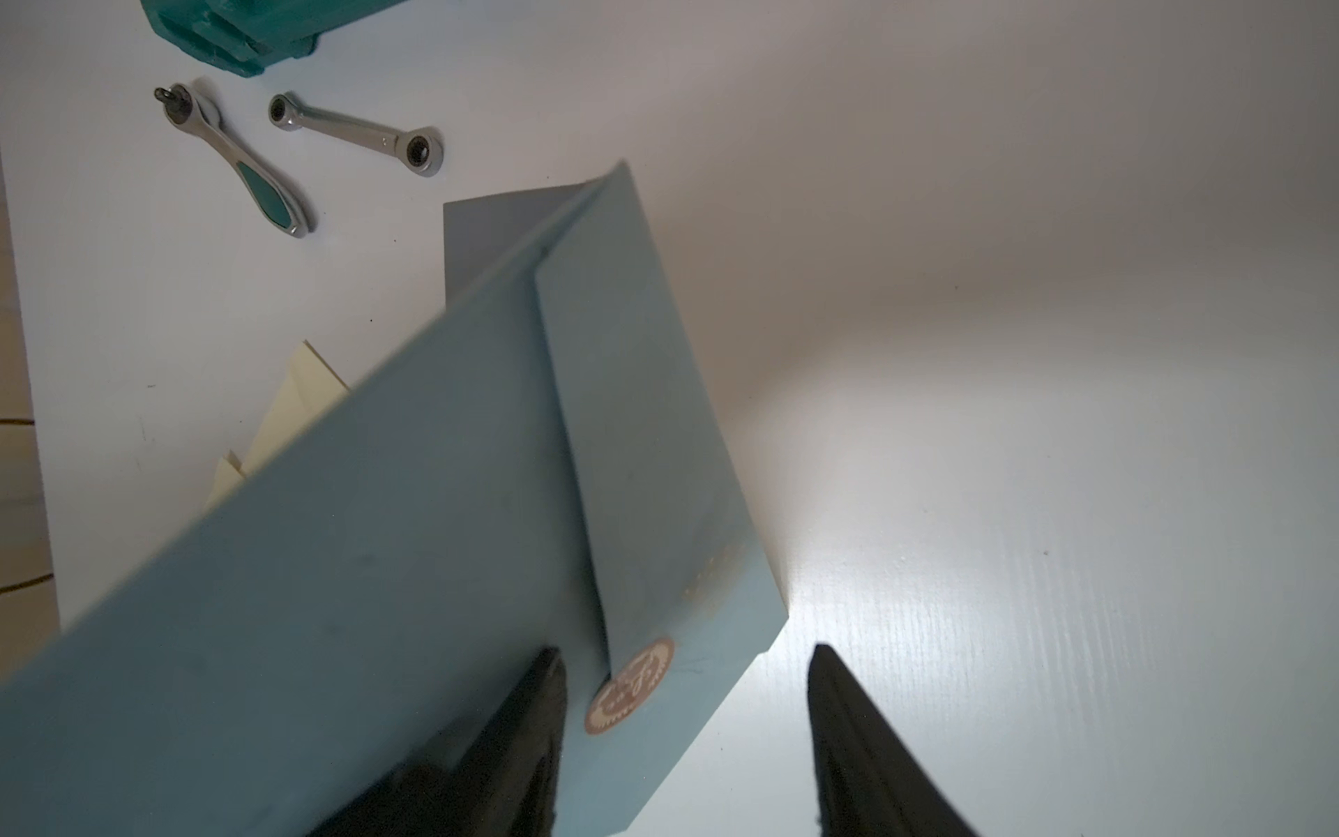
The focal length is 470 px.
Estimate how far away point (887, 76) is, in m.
0.211
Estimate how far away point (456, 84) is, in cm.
27.6
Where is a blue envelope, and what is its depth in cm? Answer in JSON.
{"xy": [434, 543], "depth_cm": 6.8}
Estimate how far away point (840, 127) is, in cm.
21.7
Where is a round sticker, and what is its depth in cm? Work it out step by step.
Position in the image: (630, 685)
Edges: (586, 729), (674, 646)
Span in pixels = sqrt((674 - 586)**2 + (729 - 646)**2) = 121 px
Actual span ~ 3.2 cm
Depth = focal length * actual span / span in pixels = 470 * 3.2 / 121 = 12.4 cm
